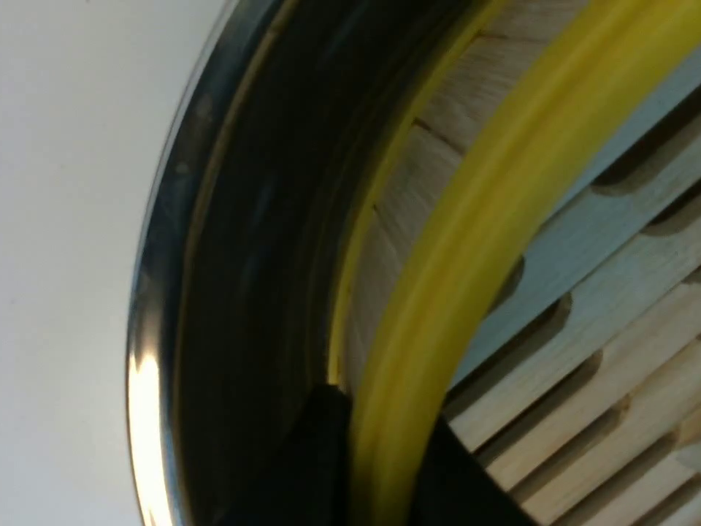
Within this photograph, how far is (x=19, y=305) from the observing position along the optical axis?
0.154 meters

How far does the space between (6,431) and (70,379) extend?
0.83 inches

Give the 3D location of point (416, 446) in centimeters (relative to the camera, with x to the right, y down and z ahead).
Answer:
(0.8, 2.3, 8.3)

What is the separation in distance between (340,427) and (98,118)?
0.297ft

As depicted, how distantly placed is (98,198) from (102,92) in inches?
0.90

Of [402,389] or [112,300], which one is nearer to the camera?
[402,389]

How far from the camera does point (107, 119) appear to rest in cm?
14.4

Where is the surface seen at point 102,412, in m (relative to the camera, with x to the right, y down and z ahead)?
(-0.060, 0.036, 0.161)

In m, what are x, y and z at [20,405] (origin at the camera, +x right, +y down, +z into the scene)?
(-0.079, 0.034, 0.159)

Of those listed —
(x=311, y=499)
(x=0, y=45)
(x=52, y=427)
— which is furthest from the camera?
(x=52, y=427)

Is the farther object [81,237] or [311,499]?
[81,237]

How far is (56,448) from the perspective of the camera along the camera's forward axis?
0.162 m

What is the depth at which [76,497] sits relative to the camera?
0.166m

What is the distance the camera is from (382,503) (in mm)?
85

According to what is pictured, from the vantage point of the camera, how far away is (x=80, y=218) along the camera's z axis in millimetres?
149

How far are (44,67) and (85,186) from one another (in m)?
0.026

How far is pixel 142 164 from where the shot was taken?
0.481 ft

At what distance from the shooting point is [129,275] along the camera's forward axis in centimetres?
15.2

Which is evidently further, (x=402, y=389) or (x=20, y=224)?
(x=20, y=224)

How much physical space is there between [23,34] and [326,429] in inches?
4.18

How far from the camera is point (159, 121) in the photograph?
145 millimetres

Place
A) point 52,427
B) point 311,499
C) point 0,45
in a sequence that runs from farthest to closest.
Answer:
1. point 52,427
2. point 0,45
3. point 311,499
